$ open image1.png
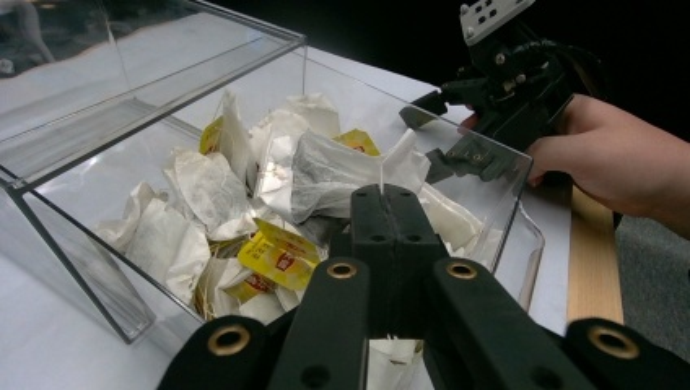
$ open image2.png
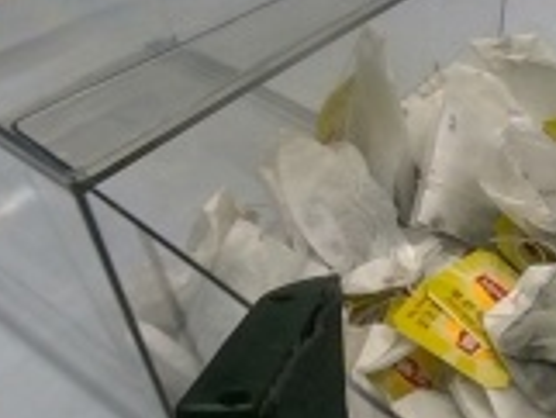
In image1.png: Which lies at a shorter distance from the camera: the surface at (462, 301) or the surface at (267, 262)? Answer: Pretty sure it's the surface at (462, 301).
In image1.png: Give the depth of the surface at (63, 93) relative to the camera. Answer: Around 27.6 centimetres.
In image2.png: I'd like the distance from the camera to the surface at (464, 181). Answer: I'd say 20.6 centimetres.
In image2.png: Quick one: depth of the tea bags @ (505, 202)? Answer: Roughly 18.9 centimetres from the viewpoint.
